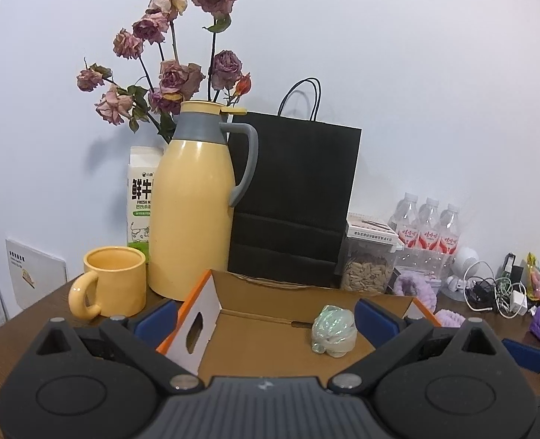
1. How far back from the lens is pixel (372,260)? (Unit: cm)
52.0
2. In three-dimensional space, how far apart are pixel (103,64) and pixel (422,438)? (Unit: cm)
91.9
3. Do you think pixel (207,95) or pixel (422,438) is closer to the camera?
pixel (422,438)
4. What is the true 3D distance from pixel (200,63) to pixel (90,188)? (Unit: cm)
46.4
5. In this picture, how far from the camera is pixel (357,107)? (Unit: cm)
58.1
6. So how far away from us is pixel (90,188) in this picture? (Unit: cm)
68.8
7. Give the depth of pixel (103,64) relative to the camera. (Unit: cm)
61.1
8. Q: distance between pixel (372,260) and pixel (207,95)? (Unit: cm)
45.4
